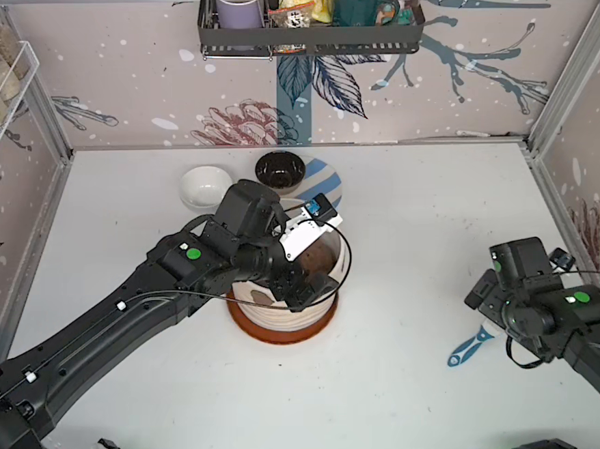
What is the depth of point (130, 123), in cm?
122.9
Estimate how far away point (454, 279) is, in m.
1.002
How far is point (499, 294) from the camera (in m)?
0.743
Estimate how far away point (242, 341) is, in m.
0.902
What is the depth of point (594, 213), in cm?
106.8
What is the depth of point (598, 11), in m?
0.996
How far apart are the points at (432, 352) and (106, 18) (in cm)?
92.2
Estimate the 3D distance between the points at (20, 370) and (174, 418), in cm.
46.7
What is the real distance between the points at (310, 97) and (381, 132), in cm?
20.9
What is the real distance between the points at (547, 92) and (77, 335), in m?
1.168
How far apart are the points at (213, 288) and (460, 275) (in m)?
0.639
